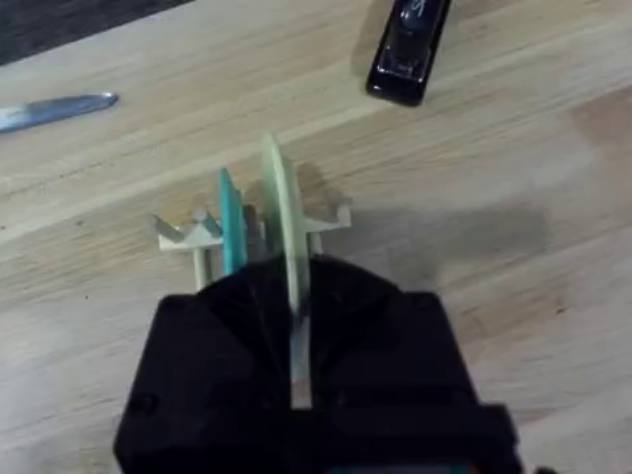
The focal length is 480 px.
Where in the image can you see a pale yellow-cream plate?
[279,212]

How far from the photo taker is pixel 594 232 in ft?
1.088

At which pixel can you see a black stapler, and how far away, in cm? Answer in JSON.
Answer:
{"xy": [408, 52], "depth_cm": 31.9}

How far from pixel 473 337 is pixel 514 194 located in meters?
0.102

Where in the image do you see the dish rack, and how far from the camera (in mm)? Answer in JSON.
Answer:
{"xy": [184, 238], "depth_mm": 318}

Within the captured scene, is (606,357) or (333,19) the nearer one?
(606,357)

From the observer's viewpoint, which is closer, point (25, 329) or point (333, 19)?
point (25, 329)

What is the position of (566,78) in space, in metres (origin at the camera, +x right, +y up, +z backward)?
(0.180, 0.115, -0.353)

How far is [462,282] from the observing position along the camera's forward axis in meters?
0.324

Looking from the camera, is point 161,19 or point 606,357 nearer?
point 606,357

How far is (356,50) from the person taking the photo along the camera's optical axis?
35.5 cm

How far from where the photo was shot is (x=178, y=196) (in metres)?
0.332

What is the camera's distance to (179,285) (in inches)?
12.60

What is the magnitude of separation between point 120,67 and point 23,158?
0.096m

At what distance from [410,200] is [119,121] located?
0.706 ft

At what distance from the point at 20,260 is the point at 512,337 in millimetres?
333

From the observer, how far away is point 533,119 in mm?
346

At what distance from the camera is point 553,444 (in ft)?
1.002

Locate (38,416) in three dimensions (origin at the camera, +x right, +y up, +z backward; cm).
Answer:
(-17.8, -11.6, -30.3)

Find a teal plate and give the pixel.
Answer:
[228, 217]

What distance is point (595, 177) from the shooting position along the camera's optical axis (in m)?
0.339
